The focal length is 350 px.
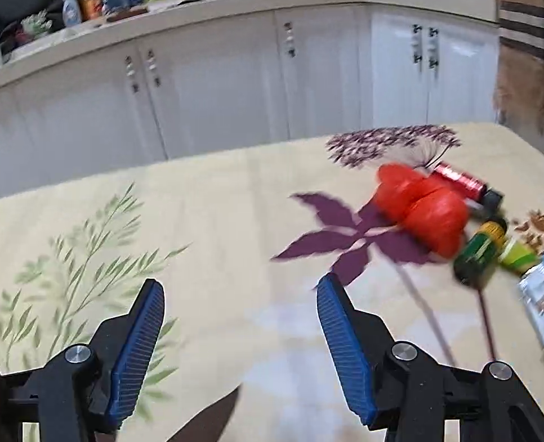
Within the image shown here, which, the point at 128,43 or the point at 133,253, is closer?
the point at 133,253

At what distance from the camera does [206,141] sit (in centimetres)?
113.2

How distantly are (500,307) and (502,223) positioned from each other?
7.2cm

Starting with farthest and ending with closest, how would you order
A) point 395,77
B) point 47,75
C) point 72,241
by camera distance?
point 395,77 > point 47,75 > point 72,241

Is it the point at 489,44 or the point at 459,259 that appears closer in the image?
the point at 459,259

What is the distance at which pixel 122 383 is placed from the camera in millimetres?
69

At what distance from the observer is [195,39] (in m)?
0.92

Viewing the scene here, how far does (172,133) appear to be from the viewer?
1.07m

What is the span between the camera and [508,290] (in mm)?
200

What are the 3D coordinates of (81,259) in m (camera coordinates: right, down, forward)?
(-0.169, 0.037, 0.275)

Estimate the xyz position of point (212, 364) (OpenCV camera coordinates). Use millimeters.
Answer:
(-34, 86, 191)

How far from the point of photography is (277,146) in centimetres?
39.9

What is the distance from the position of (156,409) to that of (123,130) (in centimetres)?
101.9

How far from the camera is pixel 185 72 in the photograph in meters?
0.97

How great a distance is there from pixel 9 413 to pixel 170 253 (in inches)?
8.61

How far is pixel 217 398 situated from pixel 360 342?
0.399ft

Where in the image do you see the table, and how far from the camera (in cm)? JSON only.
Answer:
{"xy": [179, 204], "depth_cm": 32.7}

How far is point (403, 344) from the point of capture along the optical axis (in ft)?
0.27
